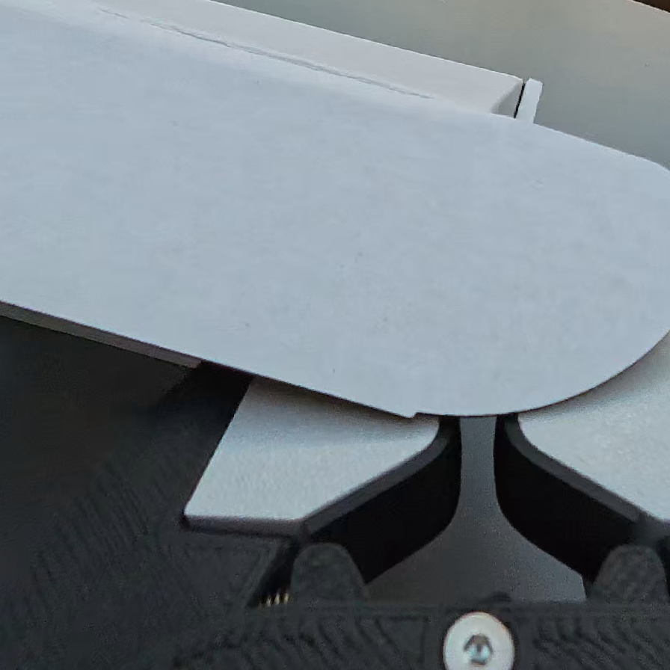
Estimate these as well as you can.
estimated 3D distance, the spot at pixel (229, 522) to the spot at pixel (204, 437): 1.2 centimeters
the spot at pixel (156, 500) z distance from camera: 7.6 centimeters
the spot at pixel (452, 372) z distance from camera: 7.5 centimeters
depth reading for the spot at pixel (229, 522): 7.2 centimeters
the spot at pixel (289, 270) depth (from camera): 8.2 centimeters
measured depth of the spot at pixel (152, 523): 7.4 centimeters
